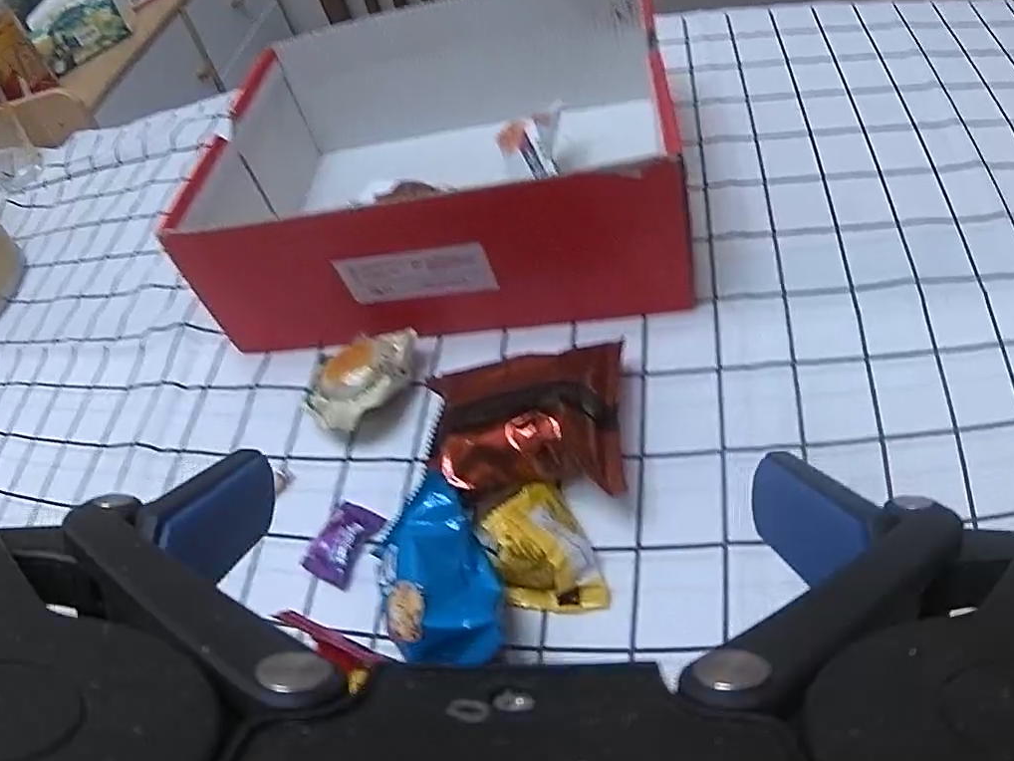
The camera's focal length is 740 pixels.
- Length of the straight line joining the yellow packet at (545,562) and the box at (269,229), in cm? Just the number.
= 20.4
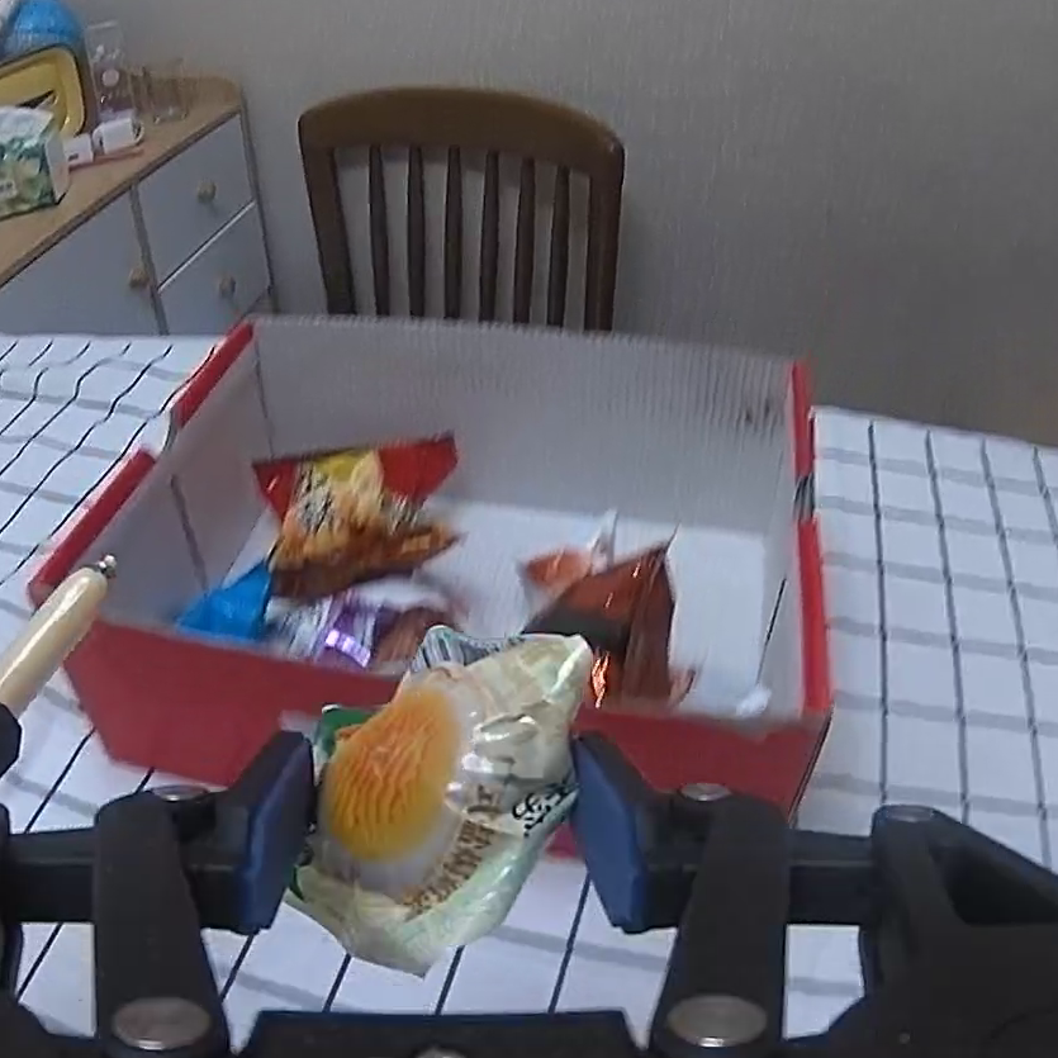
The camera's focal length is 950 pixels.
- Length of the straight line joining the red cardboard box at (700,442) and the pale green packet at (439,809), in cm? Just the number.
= 35.7
